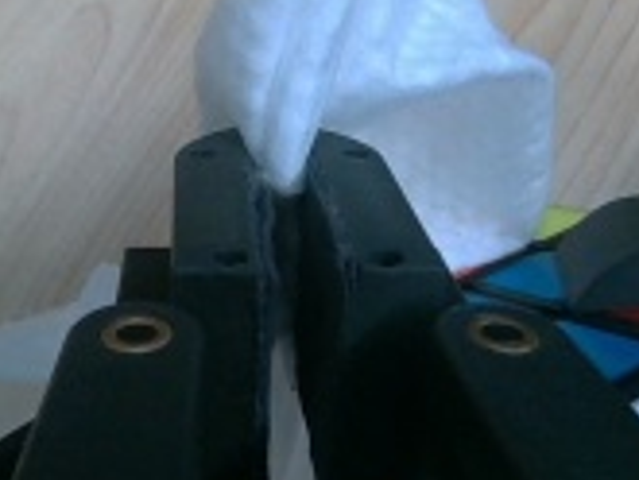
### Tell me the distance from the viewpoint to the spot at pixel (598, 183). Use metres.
Roughly 0.257 m.

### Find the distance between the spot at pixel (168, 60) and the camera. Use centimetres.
Approximately 23.4 cm.

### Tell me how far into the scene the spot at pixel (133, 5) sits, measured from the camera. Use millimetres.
237 mm or so.

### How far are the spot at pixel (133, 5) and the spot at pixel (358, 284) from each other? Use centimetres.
About 18.4 cm.

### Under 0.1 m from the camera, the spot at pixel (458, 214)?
No

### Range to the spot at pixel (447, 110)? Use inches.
Maybe 5.1 in.

